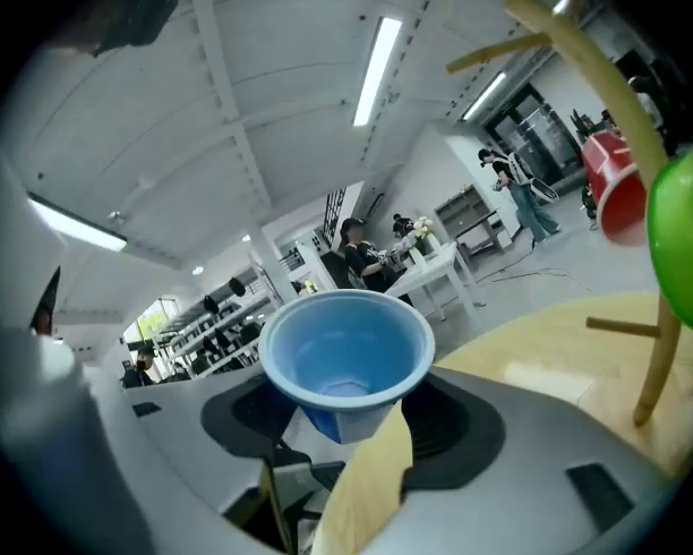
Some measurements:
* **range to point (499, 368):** 20.8cm
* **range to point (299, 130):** 174.4cm
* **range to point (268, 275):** 258.5cm
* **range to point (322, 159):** 247.5cm
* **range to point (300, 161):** 227.6cm
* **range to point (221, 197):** 198.2cm
